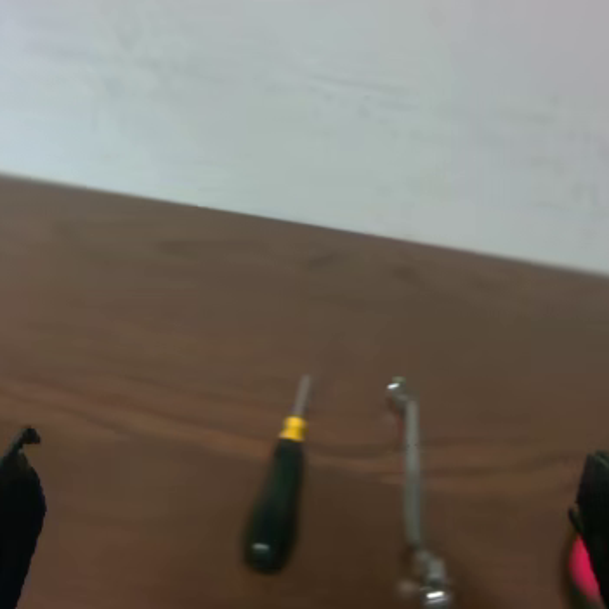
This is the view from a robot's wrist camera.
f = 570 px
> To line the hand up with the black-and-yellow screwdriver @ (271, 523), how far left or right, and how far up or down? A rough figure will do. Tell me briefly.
I'd say 2 cm left and 14 cm down.
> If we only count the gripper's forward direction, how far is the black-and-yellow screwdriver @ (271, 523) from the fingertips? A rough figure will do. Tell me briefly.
The black-and-yellow screwdriver @ (271, 523): 12 cm.
